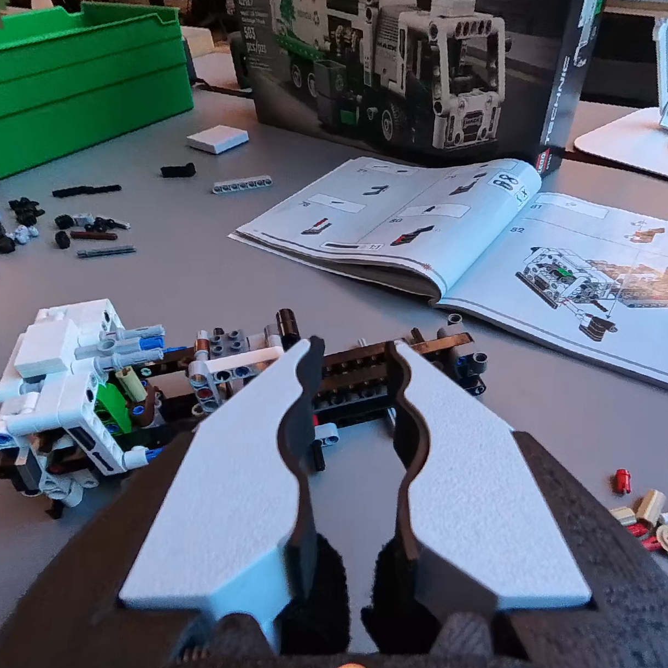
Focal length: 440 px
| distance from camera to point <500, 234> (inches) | 13 |
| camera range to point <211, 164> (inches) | 20 |
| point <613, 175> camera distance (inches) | 16 |
